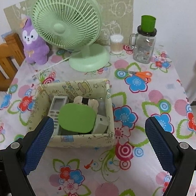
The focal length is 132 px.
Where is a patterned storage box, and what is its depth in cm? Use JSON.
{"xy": [108, 134], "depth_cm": 24.5}
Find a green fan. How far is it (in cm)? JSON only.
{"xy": [65, 25], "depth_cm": 31.3}
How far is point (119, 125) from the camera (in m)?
0.354
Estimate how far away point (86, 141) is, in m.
0.256
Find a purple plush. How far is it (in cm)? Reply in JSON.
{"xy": [33, 43], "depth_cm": 49.4}
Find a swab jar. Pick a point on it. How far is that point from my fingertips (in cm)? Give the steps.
Where the fingertips would meet: at (100, 119), depth ≈ 12.9 cm
Swab jar: at (116, 44), depth ≈ 51.8 cm
Forward = object depth - fingertip depth = 51.8 - 12.9 = 38.9 cm
Right of the fingertips ≈ 7.0 cm
Down from the fingertips ≈ -19.2 cm
Total distance = √(forward² + right² + down²) = √(38.9² + 7.0² + (-19.2)²) = 43.9 cm
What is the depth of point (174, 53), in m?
0.634
